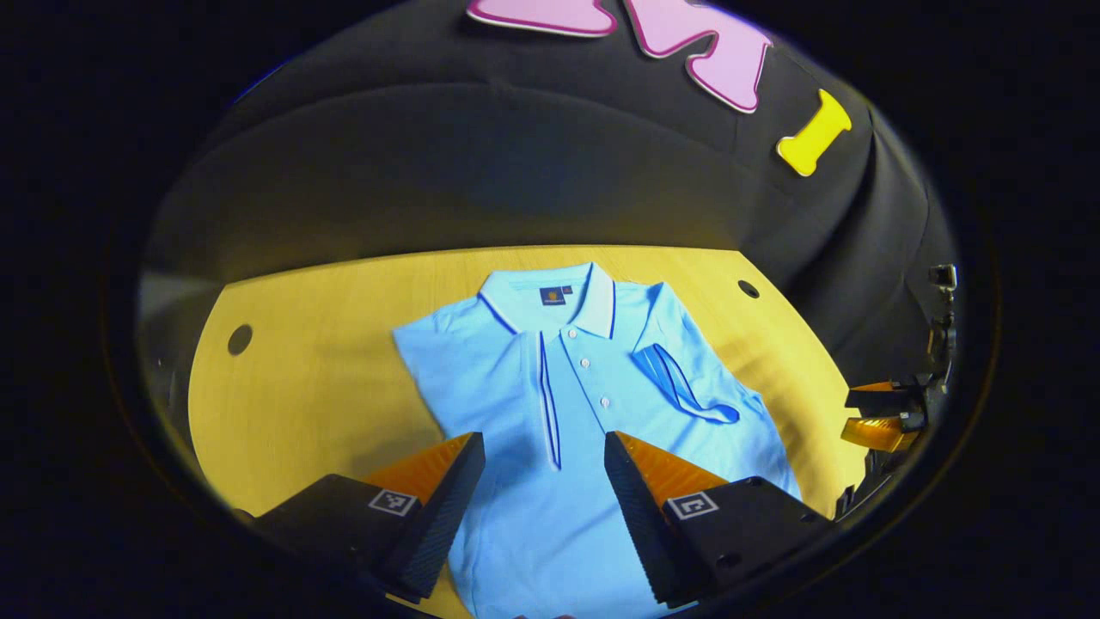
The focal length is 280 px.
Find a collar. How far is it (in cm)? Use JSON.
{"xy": [594, 319], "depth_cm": 31.4}
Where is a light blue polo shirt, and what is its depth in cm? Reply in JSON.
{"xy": [571, 358], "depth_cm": 27.0}
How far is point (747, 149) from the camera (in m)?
0.26
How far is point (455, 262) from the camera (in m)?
0.35
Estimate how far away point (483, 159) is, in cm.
21.9
